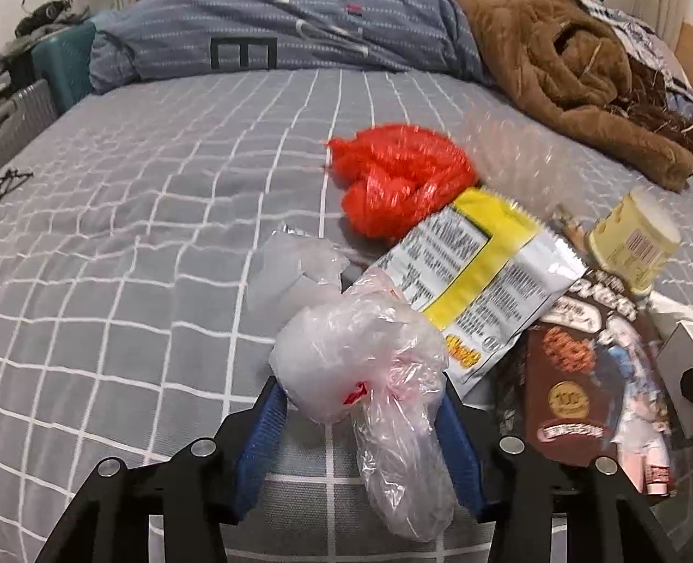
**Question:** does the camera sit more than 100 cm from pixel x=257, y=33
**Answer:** nope

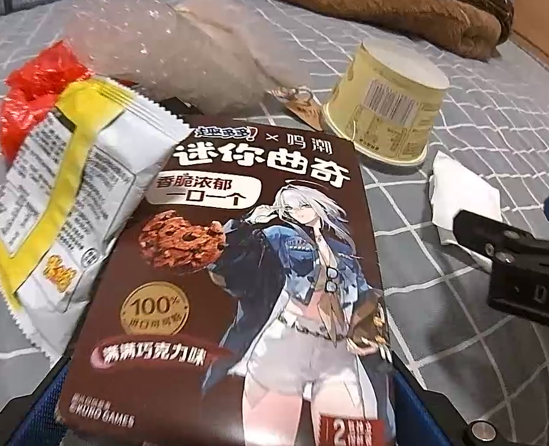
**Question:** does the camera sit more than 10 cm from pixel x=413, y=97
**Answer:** yep

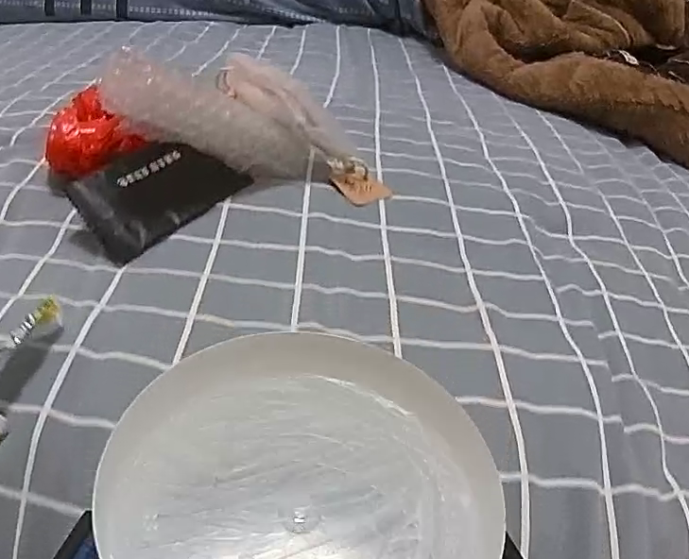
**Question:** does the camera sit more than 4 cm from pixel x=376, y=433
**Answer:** yep

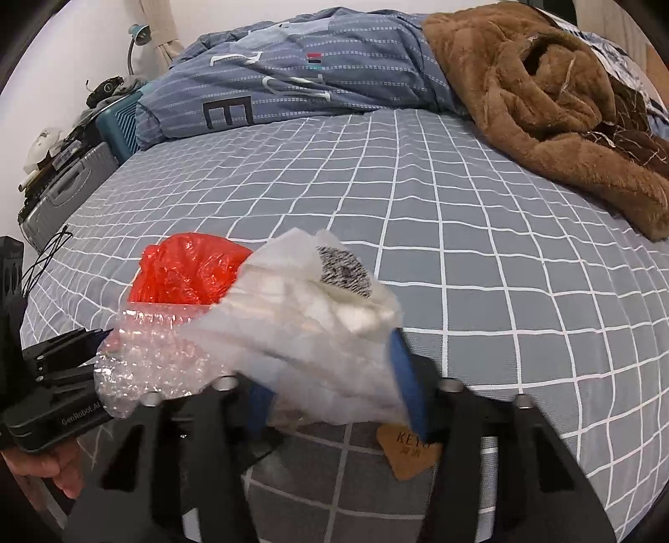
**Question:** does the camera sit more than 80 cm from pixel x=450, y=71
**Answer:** nope

